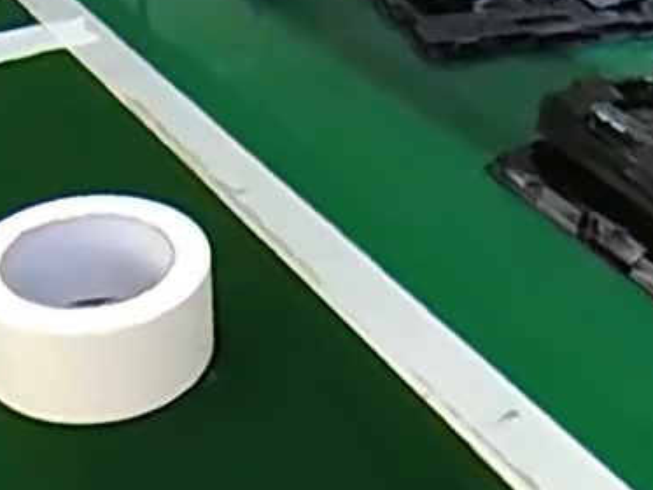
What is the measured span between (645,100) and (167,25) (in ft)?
3.383

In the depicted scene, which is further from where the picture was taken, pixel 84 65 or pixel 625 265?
pixel 84 65

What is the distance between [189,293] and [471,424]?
0.139 m

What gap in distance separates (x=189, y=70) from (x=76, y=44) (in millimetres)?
876

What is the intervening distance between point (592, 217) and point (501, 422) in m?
0.179

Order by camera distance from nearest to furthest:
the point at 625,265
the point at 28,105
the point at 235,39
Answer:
the point at 625,265, the point at 28,105, the point at 235,39

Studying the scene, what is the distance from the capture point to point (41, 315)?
51.5 cm

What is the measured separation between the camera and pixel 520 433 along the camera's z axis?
1.719 ft

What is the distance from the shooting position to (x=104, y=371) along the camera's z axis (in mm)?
507

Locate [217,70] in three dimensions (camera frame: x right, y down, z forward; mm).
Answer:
(-161, -259, 1745)

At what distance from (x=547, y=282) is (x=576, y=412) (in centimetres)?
10.1

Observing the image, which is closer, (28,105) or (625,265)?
(625,265)

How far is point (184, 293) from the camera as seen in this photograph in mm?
519

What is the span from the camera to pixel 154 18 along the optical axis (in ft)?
5.380

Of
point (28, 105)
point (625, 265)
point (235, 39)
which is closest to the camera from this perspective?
point (625, 265)

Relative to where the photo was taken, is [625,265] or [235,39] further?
[235,39]

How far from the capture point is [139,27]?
164.7 centimetres

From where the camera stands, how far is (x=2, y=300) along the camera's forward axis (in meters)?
0.520

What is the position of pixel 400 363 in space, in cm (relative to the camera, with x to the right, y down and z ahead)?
(3.4, 5.5, 55.5)

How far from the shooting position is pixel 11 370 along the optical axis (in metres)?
0.519

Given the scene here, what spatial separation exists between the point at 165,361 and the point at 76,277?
0.190 ft

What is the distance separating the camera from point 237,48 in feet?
5.604

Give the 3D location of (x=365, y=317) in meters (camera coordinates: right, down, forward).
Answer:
(0.019, 0.036, 0.585)
